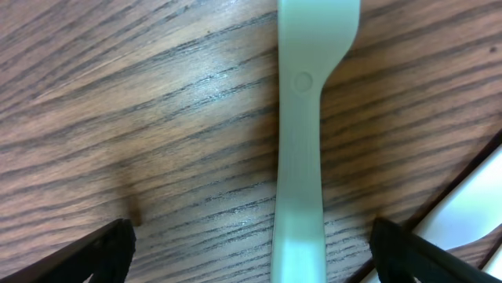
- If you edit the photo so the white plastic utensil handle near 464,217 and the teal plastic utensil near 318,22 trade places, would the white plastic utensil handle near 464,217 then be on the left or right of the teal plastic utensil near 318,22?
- Left
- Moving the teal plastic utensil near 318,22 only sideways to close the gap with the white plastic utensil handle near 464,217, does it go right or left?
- Right
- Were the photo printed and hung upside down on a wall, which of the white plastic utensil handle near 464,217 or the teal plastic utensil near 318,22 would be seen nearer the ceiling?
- The white plastic utensil handle
